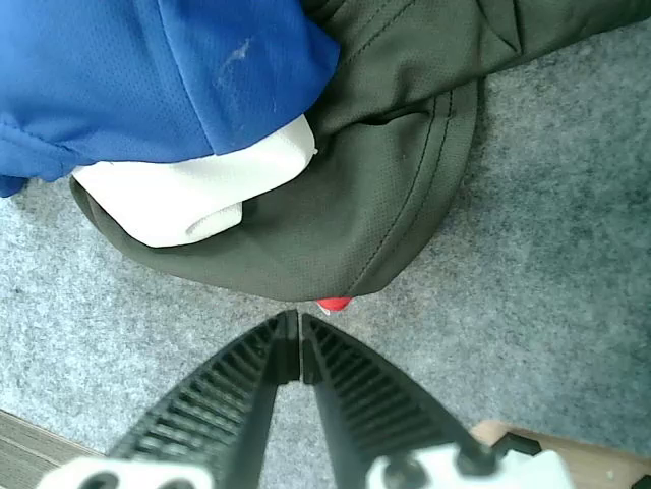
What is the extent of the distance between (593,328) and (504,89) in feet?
0.35

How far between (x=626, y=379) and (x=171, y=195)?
0.641ft

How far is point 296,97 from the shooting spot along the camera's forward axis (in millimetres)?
156

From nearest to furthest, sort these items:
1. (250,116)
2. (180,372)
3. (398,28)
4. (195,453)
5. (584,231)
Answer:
(195,453) < (250,116) < (398,28) < (584,231) < (180,372)

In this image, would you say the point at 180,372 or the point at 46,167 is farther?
the point at 180,372

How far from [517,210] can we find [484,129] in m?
0.04

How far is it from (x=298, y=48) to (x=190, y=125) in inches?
1.77

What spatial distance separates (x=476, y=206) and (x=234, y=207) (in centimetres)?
10.3

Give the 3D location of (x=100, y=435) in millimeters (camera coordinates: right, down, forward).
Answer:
(-130, 111, 269)

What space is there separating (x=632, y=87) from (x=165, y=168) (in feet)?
0.60

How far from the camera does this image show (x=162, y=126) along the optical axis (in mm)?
144

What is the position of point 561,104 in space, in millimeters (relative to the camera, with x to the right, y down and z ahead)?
(97, -57, 188)

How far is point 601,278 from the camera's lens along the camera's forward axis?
18.8cm

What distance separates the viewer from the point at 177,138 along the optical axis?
0.15 metres

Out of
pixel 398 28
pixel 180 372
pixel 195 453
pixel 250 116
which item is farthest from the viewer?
pixel 180 372

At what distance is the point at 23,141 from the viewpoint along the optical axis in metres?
0.16

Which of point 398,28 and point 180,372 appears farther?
point 180,372

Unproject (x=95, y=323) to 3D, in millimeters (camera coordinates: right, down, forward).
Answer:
(-131, 45, 264)

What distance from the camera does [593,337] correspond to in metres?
0.19

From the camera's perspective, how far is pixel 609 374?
189mm

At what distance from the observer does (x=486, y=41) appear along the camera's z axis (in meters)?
0.17

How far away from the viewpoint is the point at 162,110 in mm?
140

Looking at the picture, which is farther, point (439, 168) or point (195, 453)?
point (439, 168)
